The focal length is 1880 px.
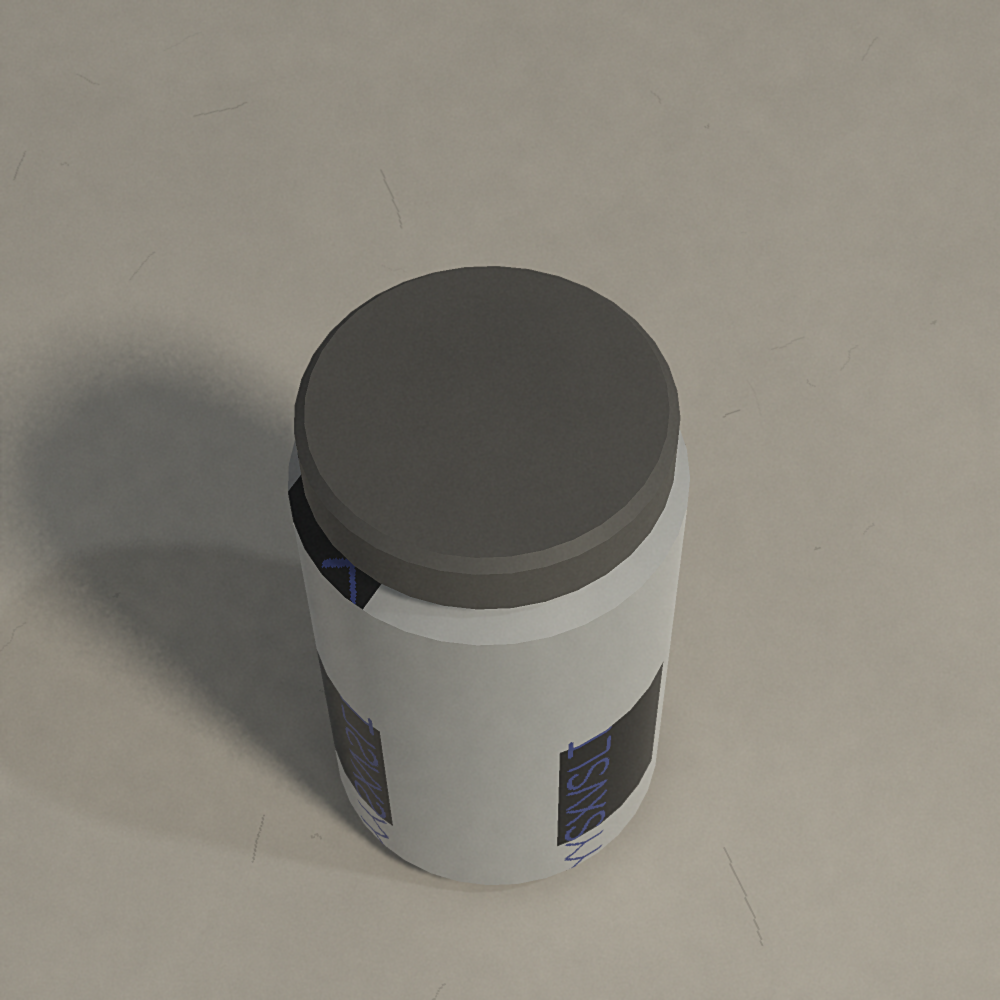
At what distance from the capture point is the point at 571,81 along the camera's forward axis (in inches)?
21.91

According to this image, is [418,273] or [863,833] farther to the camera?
[418,273]

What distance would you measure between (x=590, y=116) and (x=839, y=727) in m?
0.207

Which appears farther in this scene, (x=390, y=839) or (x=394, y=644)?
(x=390, y=839)

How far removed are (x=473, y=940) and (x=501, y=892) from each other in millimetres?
13

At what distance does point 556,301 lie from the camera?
339 mm

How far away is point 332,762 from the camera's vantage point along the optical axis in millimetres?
431

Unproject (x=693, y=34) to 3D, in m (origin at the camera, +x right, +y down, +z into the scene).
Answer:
(0.058, -0.141, 0.567)

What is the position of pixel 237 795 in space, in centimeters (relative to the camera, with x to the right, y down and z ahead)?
(-6.0, 6.7, 42.6)

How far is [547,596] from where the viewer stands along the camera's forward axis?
31.7 centimetres

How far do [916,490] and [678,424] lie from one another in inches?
6.46

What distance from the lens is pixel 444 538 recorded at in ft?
1.018

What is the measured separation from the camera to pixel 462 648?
323 mm

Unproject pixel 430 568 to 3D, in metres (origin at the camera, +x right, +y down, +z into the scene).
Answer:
(-0.011, 0.011, 0.309)

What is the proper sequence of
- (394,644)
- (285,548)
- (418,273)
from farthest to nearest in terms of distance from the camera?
(418,273), (285,548), (394,644)

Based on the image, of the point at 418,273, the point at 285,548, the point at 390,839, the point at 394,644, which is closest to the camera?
the point at 394,644

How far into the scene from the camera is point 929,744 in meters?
0.431

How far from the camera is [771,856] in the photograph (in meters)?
0.416

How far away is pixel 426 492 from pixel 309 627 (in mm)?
143

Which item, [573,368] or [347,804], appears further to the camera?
[347,804]

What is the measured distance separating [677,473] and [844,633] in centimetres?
12.6

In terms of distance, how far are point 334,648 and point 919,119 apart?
0.929 feet

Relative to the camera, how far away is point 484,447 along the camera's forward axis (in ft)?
1.052
